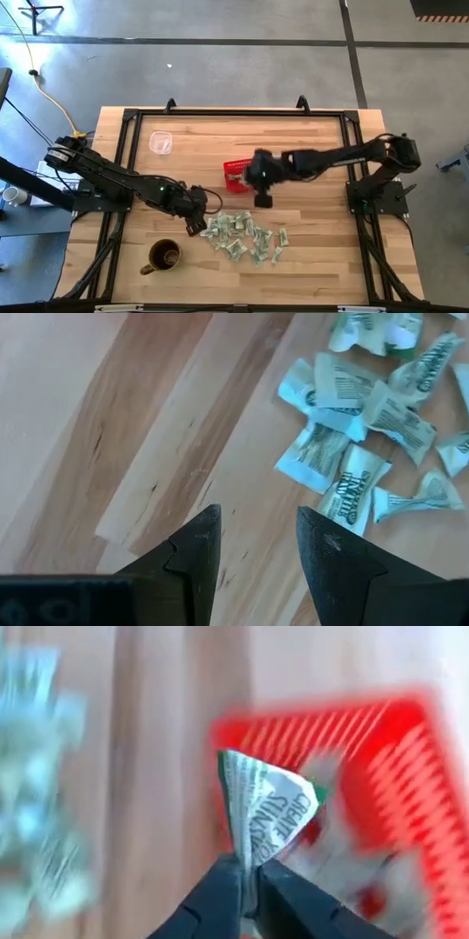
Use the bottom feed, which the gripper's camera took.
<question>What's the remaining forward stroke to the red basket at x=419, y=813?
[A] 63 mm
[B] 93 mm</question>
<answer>[B]</answer>
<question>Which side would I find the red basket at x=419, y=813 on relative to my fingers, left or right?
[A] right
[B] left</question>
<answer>[A]</answer>
